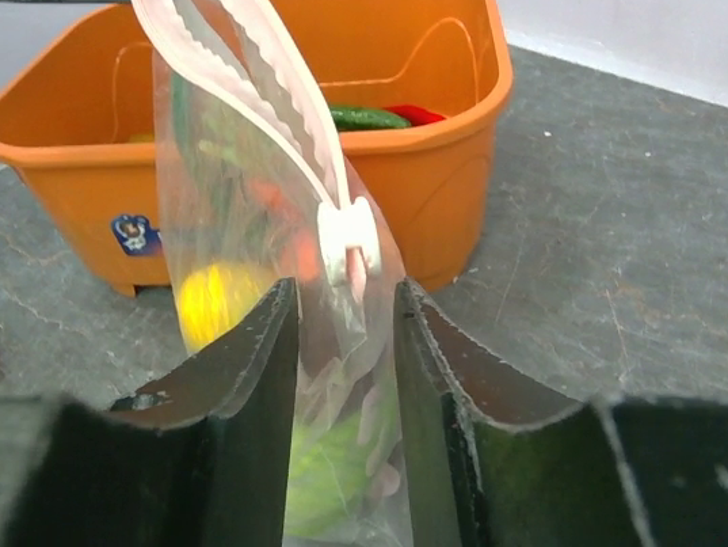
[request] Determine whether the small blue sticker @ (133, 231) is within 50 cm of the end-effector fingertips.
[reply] Yes.
